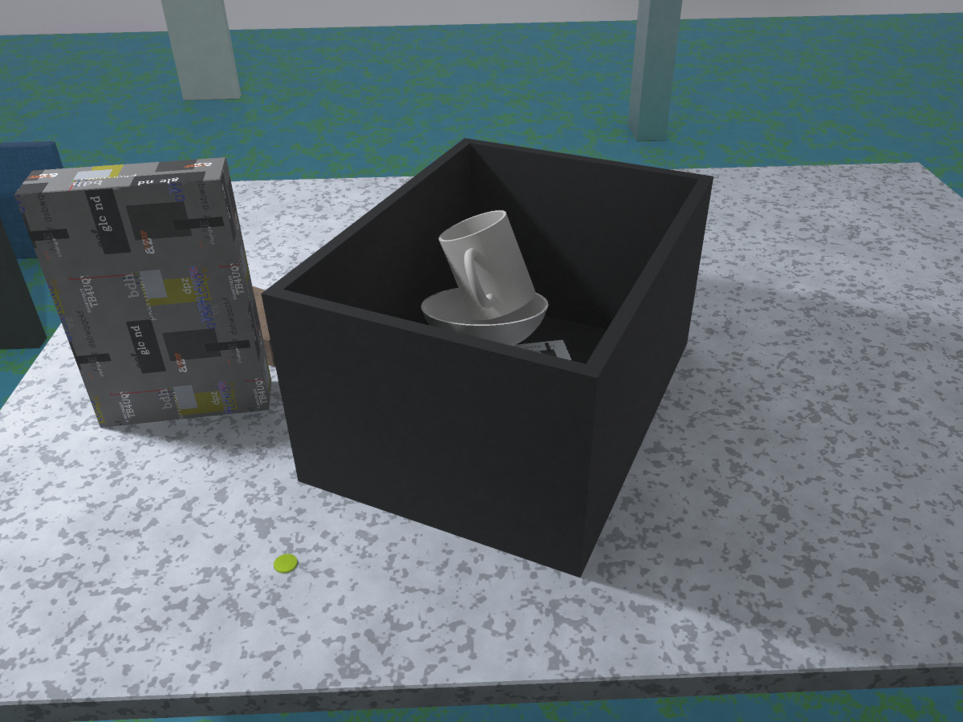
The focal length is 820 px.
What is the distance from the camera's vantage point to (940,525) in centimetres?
76.8

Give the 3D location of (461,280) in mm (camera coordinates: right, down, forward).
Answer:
(-21, -85, 866)

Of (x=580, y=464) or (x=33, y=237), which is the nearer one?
(x=580, y=464)

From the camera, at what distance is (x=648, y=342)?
2.484 feet

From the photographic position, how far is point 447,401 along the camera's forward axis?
67.5 cm

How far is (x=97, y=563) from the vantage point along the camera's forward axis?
2.443 ft

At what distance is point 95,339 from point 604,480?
0.531 metres

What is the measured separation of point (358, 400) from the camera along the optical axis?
0.722 m

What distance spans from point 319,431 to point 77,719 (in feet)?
0.984

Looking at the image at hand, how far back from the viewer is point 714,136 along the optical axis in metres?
3.355

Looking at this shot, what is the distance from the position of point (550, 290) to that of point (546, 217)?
99 millimetres

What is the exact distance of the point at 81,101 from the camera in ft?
12.602

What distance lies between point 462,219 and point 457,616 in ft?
1.658

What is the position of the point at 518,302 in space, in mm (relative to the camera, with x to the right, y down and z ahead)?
(39, -62, 868)

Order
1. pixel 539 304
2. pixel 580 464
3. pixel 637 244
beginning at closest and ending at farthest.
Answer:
pixel 580 464 → pixel 539 304 → pixel 637 244

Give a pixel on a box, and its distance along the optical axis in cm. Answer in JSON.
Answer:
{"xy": [151, 287], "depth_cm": 81.4}

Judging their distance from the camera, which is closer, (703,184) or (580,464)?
(580,464)

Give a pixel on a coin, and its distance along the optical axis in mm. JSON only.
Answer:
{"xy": [285, 563], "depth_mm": 739}

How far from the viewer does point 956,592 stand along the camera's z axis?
0.705 m
